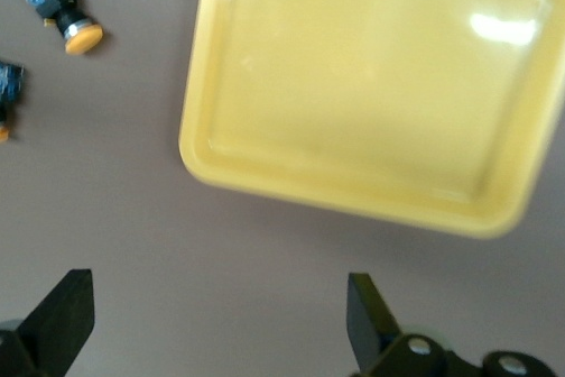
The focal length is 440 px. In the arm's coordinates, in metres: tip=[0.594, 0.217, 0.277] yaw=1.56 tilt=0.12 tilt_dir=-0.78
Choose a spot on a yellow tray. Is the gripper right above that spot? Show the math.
Yellow tray: at (386, 60)
Spot straight below the gripper: (261, 128)
Error right in the image ≈ 0.120 m
Error up in the image ≈ 0.067 m
Image right, in the arm's axes = (cos(yaw), sin(yaw)) = (cos(1.56), sin(1.56)) = (0.011, 1.000)
Image up, in the arm's axes = (-sin(yaw), cos(yaw)) = (-1.000, 0.011)
Move = error right × image right + error up × image up = 0.120 × (0.011, 1.000) + 0.067 × (-1.000, 0.011) = (-0.066, 0.121) m
Target = tip + move = (0.594, 0.217) + (-0.066, 0.121) = (0.528, 0.338) m
Distance to move = √((-0.066)² + 0.121²) = 0.138 m
Lined up (within 0.02 m)? 0.138 ≥ 0.02, so no
